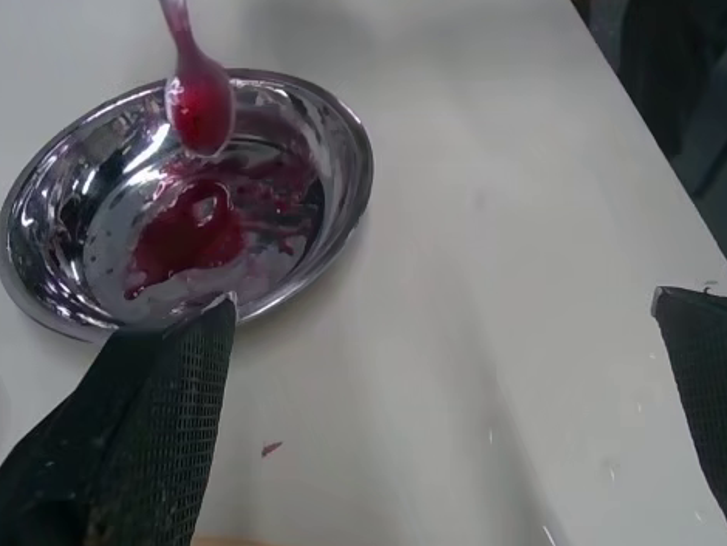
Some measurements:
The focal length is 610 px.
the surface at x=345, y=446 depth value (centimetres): 18.7
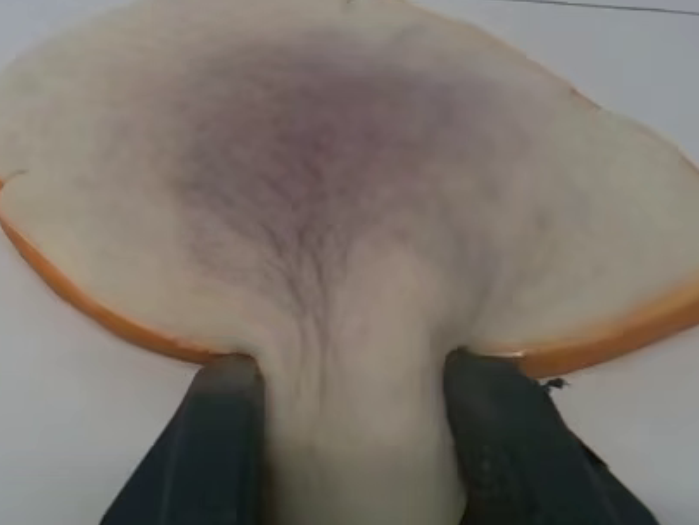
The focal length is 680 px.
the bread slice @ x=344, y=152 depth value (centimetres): 11.3
